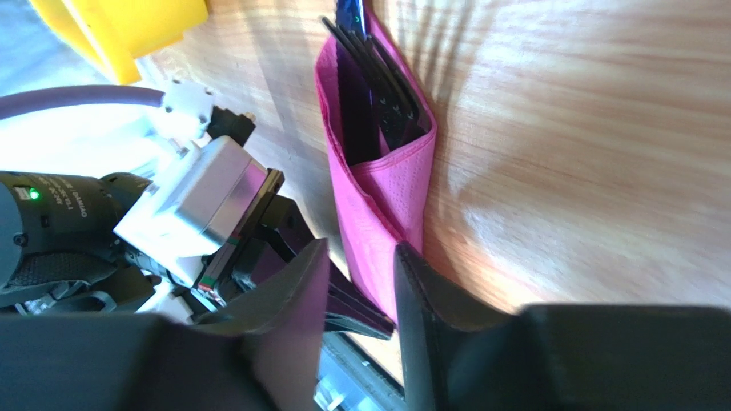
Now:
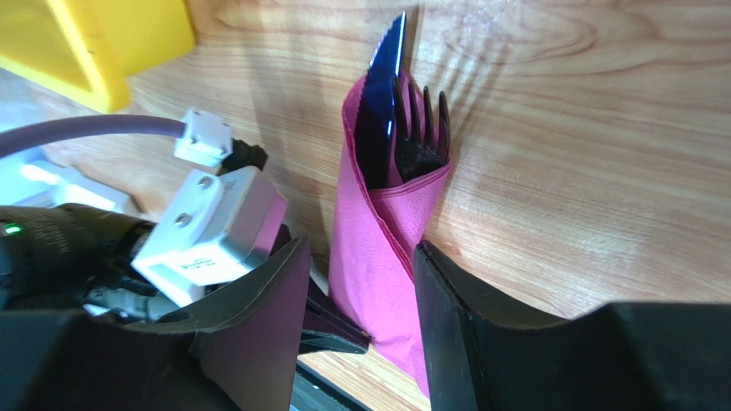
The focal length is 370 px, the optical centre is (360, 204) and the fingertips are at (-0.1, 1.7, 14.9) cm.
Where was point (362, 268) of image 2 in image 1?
[366, 249]
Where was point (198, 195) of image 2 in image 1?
[173, 166]
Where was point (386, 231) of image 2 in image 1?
[375, 210]
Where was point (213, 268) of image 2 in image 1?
[181, 238]
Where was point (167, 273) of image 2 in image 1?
[148, 240]
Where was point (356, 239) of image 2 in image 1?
[352, 217]
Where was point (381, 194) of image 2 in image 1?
[364, 169]
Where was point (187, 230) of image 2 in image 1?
[153, 200]
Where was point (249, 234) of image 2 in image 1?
[207, 207]
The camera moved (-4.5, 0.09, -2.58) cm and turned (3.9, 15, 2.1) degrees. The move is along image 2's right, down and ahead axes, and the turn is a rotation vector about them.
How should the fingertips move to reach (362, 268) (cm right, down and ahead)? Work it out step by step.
Match in image 1: (366, 249)
Lens distortion: small
Without the rotation = (366, 249) rotated by (-3.9, -15, -2.1) degrees = (269, 278)
Disparity in x = 269 - 362 = -93 px
Pixels from centre = 269 - 360 = -91 px
Depth = (focal length * move right - pixels from centre * move ahead) / disparity = (370 * (-4.5) - (-91) * (-2.58)) / (-93) = (-1665 - 234.78) / (-93) = -1899.78 / (-93) = 20.4 cm
Right of the camera = (x - centre x) * depth / focal length = (362 - 360) * 20.4 / 370 = 0.1 cm
Down from the camera = (y - centre y) * depth / focal length = (268 - 204) * 20.4 / 370 = 3.5 cm
Offset = (right, down, depth) - fingertips = (0.1, 3.5, 20.4) - (-0.1, 1.7, 14.9) = (0.2, 1.8, 5.5) cm
Would closing now pinch that exact spot? no
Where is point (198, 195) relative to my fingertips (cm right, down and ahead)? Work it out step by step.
Match in image 1: (173, 166)
Lens distortion: small
Without the rotation = (173, 166) rotated by (-3.9, -15, -2.1) degrees = (29, 197)
Disparity in x = 29 - 198 = -169 px
Pixels from centre = 29 - 360 = -331 px
Depth = (focal length * move right - pixels from centre * move ahead) / disparity = (370 * (-4.5) - (-331) * (-2.58)) / (-169) = (-1665 - 853.98) / (-169) = -2518.98 / (-169) = 14.9 cm
Right of the camera = (x - centre x) * depth / focal length = (198 - 360) * 14.9 / 370 = -6.5 cm
Down from the camera = (y - centre y) * depth / focal length = (195 - 204) * 14.9 / 370 = -0.4 cm
Offset = (right, down, depth) - fingertips = (-6.5, -0.4, 14.9) - (-0.1, 1.7, 14.9) = (-6.4, -2.1, 0.0) cm
Would closing now pinch that exact spot? no
